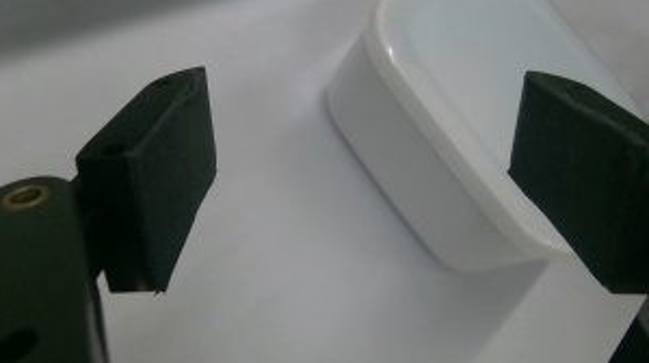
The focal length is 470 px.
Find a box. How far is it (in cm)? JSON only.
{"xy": [464, 106], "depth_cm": 17.5}
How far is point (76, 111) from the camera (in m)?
0.181
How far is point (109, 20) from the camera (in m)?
0.205
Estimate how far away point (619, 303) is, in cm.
24.7
